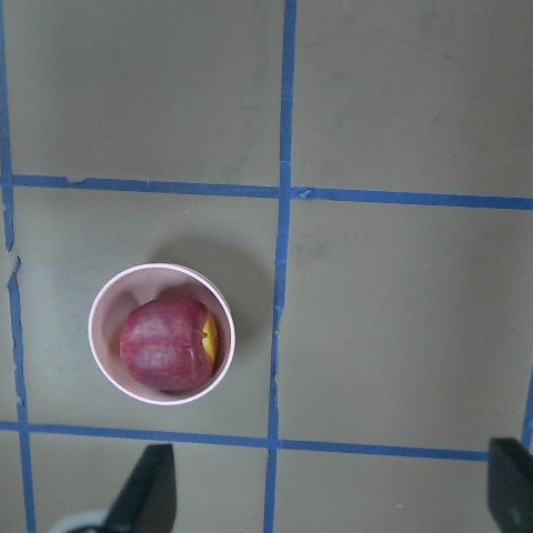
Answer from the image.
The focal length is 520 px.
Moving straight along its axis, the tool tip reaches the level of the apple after 24 centimetres.
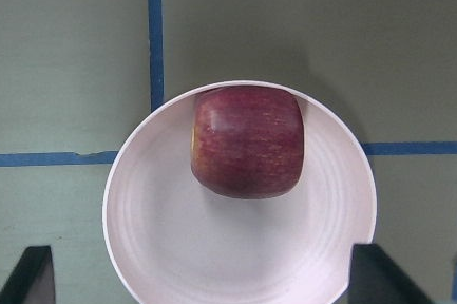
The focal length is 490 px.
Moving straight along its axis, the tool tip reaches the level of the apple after 14 centimetres.
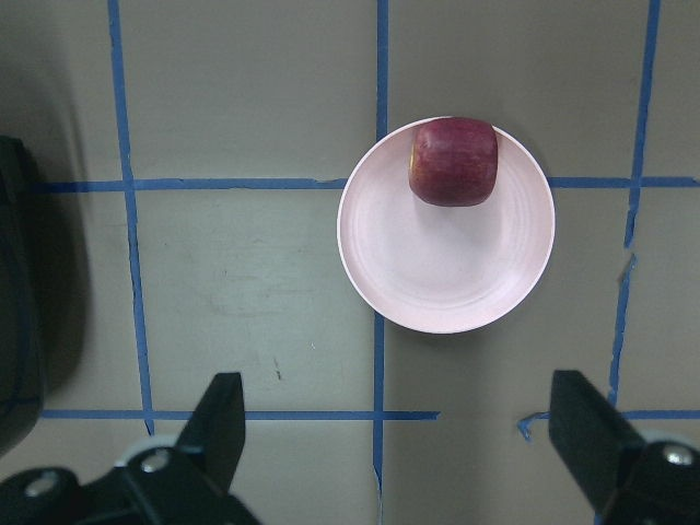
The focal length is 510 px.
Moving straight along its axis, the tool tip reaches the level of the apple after 26 centimetres.
